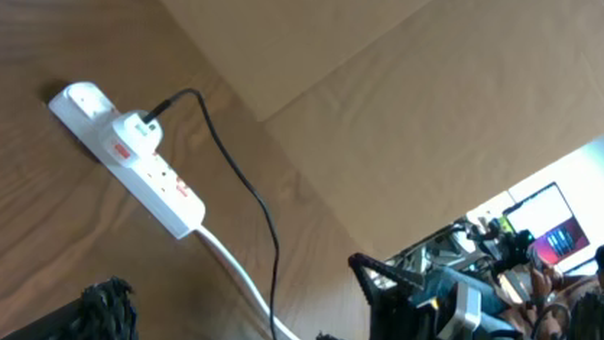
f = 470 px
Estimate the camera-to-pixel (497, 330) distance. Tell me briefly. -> Roughly 44.5 cm.
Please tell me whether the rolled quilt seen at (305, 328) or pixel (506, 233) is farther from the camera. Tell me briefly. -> The camera can't see the rolled quilt from here.
